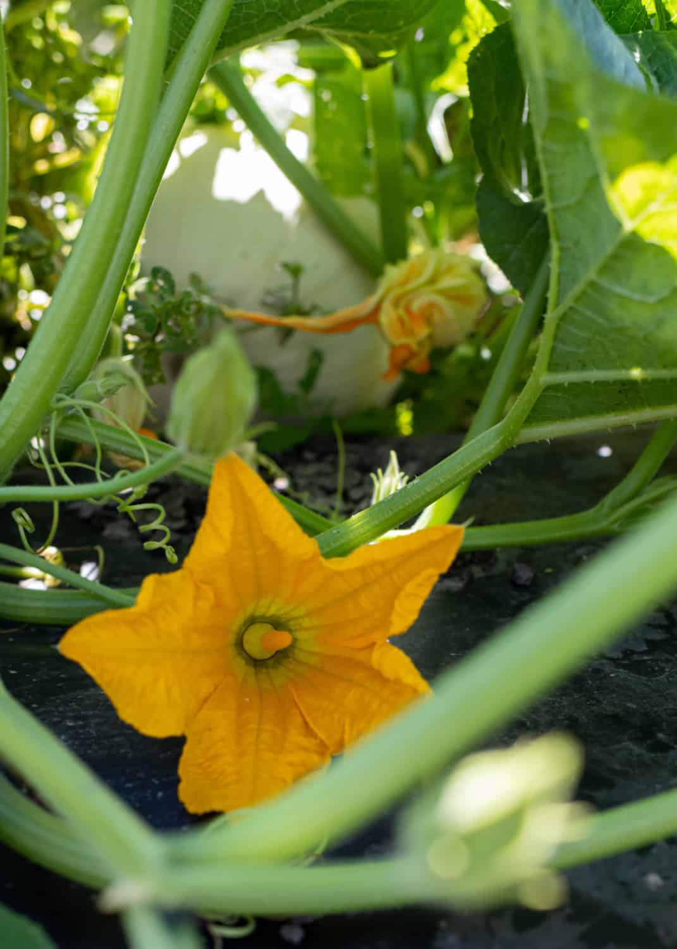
### What is the depth separation between the flower petal located at (155, 652) and the white pumpkin located at (250, 252), the farther of the two?
Roughly 41.2 centimetres farther from the camera.

### What is the depth separation between the surface at (540, 716) and the surface at (542, 473), the farther of the two?
Roughly 29.1 centimetres farther from the camera.

### What is the depth separation between the surface at (377, 697) and the large green leaf located at (506, 161), the farther of the two?
Roughly 17.1 centimetres farther from the camera.

### Give the depth of the surface at (213, 681) relative to the camera.
Looks like 64.3 centimetres.

### I'm wondering how far the white pumpkin located at (250, 252) is from the flower petal located at (155, 652).
Best guess: 46.5 centimetres.

